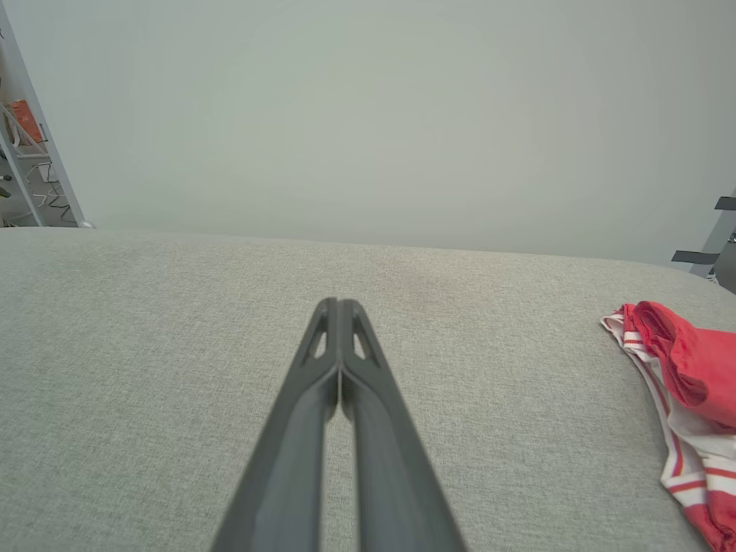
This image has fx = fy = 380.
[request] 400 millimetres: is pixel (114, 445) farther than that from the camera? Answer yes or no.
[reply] no
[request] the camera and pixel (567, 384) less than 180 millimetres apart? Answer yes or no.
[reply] no
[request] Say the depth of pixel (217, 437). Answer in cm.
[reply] 22.9
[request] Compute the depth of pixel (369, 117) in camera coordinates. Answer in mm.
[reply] 588
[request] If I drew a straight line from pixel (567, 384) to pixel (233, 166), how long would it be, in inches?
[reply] 24.0
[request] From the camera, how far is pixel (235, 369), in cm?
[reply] 27.5
